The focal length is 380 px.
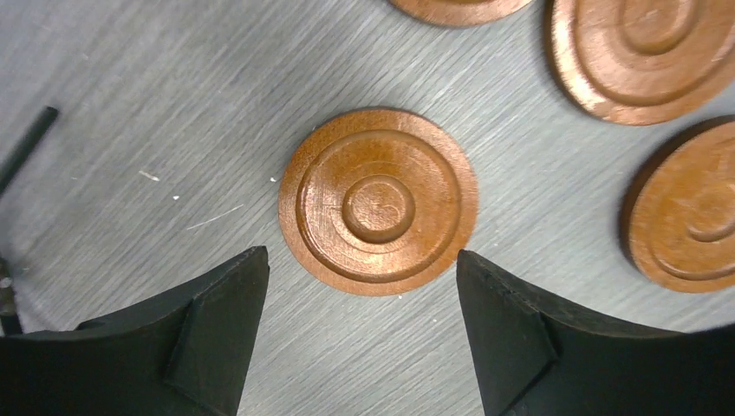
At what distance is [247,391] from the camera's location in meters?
0.264

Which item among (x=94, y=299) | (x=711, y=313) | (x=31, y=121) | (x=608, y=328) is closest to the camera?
(x=608, y=328)

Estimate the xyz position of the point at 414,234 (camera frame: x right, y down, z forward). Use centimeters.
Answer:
(2.7, 1.4, 21.6)

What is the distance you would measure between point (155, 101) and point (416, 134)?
135 mm

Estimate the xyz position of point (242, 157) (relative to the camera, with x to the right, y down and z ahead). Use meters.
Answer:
(-0.068, -0.029, 0.203)

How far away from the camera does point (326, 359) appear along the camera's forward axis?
256 millimetres

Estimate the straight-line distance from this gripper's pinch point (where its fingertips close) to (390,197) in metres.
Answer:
0.065

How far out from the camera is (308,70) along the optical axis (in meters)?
0.189

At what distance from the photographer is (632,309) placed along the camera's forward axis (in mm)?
253

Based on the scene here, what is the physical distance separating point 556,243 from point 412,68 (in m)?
0.139

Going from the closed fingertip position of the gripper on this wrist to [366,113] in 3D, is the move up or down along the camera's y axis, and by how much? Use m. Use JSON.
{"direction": "up", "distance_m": 0.066}

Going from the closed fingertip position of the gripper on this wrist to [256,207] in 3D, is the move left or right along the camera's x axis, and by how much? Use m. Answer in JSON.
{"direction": "left", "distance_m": 0.061}

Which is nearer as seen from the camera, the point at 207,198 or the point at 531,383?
the point at 531,383

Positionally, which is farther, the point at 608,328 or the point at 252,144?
the point at 252,144

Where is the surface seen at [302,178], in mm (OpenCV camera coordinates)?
(-35, -17, 199)

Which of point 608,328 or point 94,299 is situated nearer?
point 608,328

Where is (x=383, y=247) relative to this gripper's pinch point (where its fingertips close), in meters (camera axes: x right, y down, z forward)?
(0.012, 0.004, 0.068)

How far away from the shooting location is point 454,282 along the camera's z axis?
0.239 meters

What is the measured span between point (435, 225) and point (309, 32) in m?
0.121

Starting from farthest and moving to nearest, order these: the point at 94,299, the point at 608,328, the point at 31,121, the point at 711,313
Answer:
the point at 711,313 → the point at 94,299 → the point at 31,121 → the point at 608,328

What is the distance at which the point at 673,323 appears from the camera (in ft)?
0.851

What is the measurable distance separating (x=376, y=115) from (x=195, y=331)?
5.24 inches

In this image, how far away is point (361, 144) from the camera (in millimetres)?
194

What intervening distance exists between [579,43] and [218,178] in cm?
19.9

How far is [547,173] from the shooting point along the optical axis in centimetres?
21.5

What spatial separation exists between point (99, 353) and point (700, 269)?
30.6cm

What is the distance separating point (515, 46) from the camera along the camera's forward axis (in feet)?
0.622
